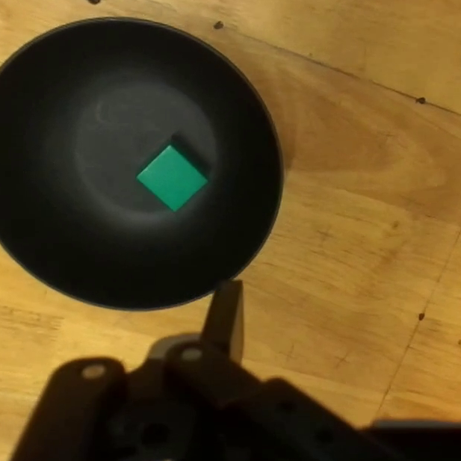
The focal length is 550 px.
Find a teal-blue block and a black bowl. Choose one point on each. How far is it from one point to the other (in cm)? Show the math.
Teal-blue block: pixel (168, 177), depth ~ 34.8 cm
Black bowl: pixel (115, 95), depth ~ 34.9 cm
Offset in the image plane ~ 6.3 cm
Depth offset = 34.9 - 34.8 = 0.1 cm
Straight-line distance = sqrt(offset in the image plane**2 + depth offset**2) = sqrt(6.3**2 + 0.1**2) = 6.3 cm
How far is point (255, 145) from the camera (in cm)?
33.7
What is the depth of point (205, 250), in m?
0.363
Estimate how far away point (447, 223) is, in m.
0.407
